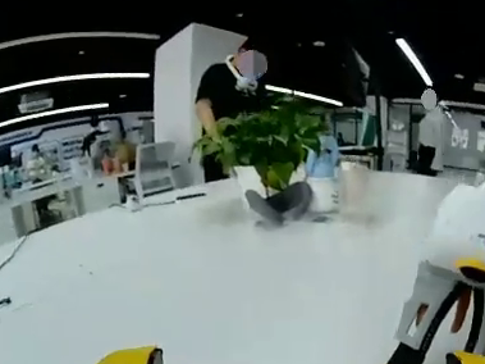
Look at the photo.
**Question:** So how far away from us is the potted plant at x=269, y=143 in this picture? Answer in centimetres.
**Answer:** 69.1 centimetres

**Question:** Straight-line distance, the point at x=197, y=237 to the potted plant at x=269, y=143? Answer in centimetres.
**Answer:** 29.2 centimetres

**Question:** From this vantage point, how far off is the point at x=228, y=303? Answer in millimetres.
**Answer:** 340 millimetres

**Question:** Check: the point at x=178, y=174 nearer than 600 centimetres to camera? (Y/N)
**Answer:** Y

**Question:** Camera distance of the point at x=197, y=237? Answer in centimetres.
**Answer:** 59.8 centimetres

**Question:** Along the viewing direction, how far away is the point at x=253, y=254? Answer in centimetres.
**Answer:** 48.6 centimetres

